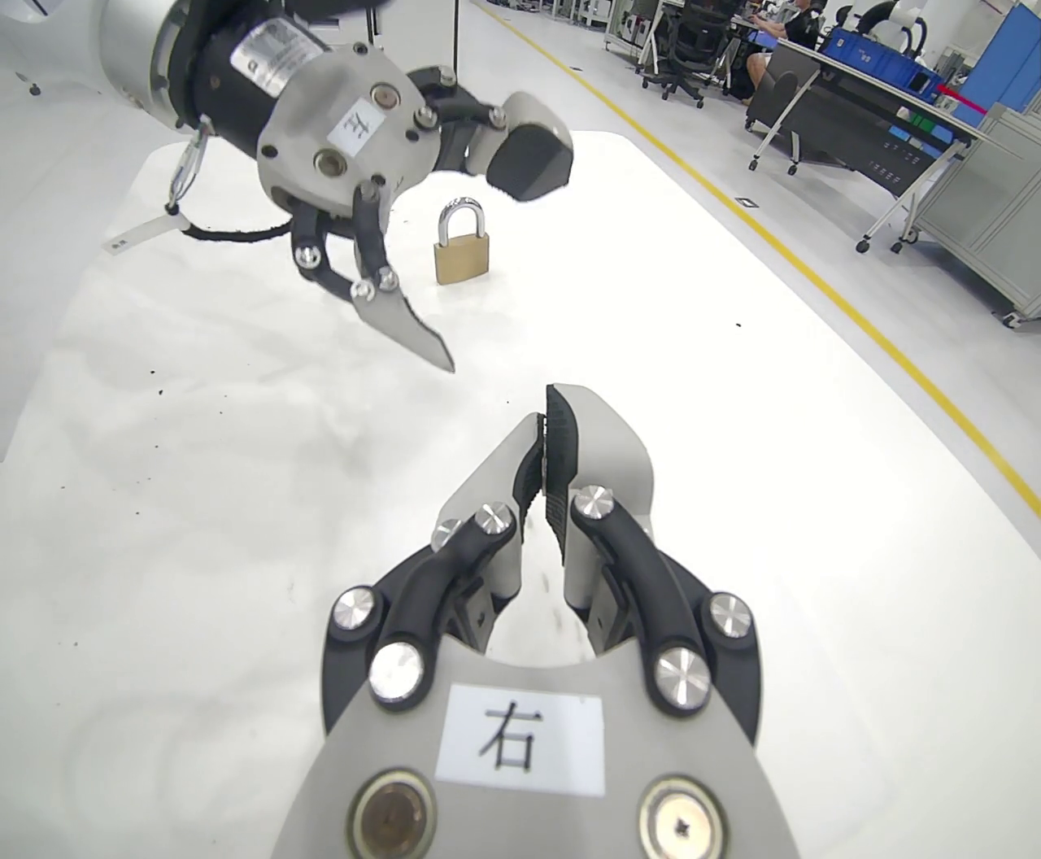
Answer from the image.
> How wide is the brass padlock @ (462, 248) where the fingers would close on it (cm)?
Somewhere near 3.9 centimetres.
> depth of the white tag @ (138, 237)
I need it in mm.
Looks like 300 millimetres.
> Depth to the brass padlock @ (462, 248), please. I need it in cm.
I'd estimate 29.0 centimetres.
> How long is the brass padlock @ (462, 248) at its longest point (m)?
It's 0.062 metres long.
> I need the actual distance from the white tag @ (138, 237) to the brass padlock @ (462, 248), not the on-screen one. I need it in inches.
Approximately 11.4 inches.
